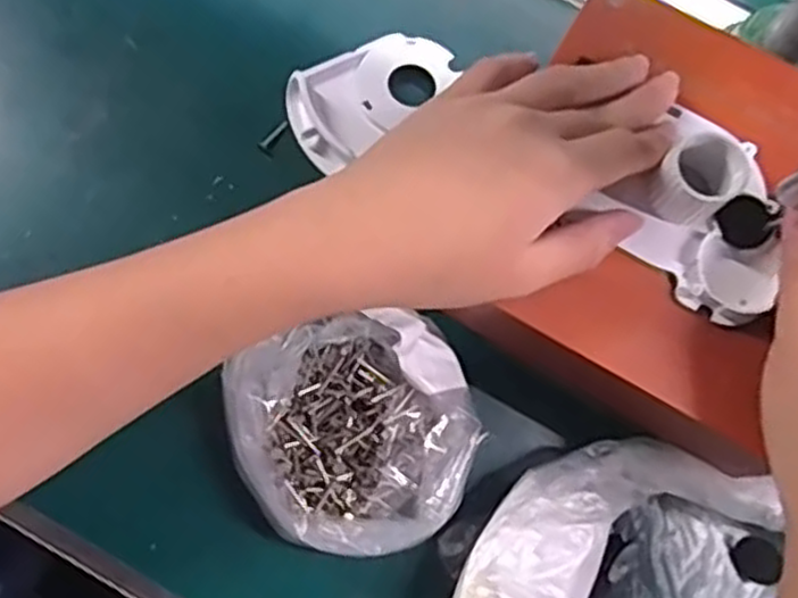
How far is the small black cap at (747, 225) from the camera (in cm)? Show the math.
Edges: (712, 216), (782, 215)
Actual span ≈ 2.6 cm
Apparent span = √((782 - 712)² + (216 - 215)²) = 70 px
Focal length ≈ 820 px
Depth = focal length × actual span / apparent span = 820 × 2.6 / 70 = 30.5 cm
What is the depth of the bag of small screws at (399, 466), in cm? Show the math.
Edges: (227, 433), (483, 433)
Actual span ≈ 10.7 cm
Apparent span = 483 - 227 = 256 px
Depth = focal length × actual span / apparent span = 820 × 10.7 / 256 = 34.3 cm
